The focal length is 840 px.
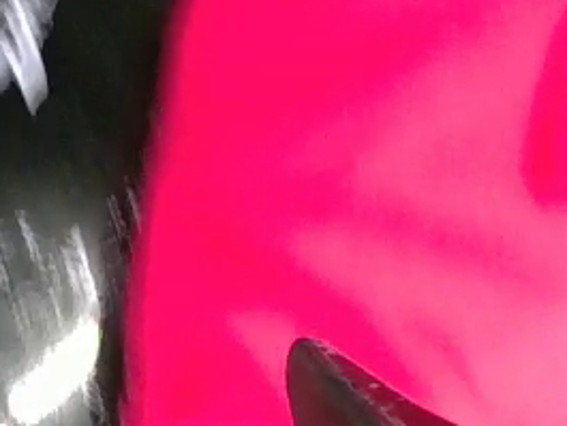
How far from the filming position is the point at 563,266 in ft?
0.711

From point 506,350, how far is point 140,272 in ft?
0.337

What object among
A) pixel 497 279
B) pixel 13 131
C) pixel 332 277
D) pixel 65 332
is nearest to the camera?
pixel 13 131

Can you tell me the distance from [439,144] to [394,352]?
0.052m

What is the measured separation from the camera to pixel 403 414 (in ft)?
0.358

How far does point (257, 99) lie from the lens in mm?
161

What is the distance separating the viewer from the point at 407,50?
0.553 ft

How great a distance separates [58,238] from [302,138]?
5.2 centimetres

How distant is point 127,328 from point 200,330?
0.63 inches

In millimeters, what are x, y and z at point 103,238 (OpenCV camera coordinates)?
(-35, 5, 160)

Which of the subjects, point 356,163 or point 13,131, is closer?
point 13,131

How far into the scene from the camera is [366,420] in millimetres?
108

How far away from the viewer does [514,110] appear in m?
0.188

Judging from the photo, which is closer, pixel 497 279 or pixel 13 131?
pixel 13 131

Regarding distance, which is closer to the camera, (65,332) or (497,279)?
(65,332)

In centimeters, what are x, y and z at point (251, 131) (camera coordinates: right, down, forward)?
(-0.7, -1.6, 16.3)

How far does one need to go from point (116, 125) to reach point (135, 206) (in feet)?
0.057

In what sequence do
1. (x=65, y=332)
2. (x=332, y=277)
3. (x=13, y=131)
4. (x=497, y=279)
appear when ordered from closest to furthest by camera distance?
(x=13, y=131)
(x=65, y=332)
(x=332, y=277)
(x=497, y=279)

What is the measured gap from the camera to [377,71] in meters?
0.168

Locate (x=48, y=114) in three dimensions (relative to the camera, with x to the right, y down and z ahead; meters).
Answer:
(-0.042, -0.018, 0.145)

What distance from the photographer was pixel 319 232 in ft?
0.592

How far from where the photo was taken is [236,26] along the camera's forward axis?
15.4 centimetres

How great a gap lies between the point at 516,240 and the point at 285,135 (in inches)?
2.75
